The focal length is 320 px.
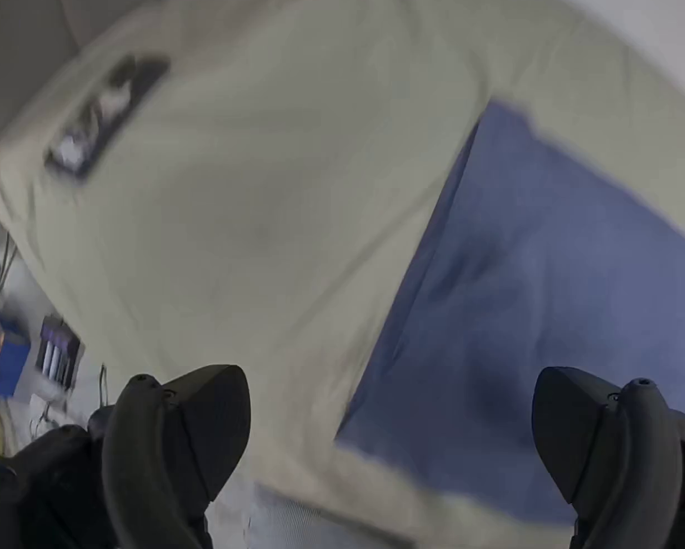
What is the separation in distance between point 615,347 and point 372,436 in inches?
8.38

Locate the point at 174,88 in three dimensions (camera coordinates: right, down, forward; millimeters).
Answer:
(-176, -174, 252)

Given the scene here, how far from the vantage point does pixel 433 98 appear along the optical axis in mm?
270

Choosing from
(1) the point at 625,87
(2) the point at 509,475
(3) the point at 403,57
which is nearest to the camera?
(2) the point at 509,475

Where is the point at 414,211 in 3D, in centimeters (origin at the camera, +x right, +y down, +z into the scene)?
(5.4, -4.6, 22.7)

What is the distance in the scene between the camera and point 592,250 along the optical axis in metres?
0.225

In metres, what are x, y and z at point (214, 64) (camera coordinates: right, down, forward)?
(-0.144, -0.210, 0.267)

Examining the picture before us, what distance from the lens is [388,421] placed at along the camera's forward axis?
180mm

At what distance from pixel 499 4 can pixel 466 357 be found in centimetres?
62.3

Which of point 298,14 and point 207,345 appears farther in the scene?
point 298,14

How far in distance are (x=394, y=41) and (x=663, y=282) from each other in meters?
0.419

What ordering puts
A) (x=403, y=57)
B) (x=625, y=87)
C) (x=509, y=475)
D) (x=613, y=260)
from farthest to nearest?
(x=625, y=87), (x=403, y=57), (x=613, y=260), (x=509, y=475)

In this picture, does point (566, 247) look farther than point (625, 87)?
No

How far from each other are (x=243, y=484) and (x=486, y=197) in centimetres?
27.2

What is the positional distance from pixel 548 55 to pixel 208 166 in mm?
511

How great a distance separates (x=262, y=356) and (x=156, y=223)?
123 mm

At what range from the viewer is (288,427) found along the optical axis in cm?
17.7

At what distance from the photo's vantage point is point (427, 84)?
27.5cm

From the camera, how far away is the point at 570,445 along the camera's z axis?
6.5cm

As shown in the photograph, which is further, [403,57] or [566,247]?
[403,57]

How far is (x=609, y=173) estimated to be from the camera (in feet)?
0.865

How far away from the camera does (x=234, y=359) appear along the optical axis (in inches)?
7.36

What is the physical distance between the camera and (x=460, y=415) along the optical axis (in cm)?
18.2
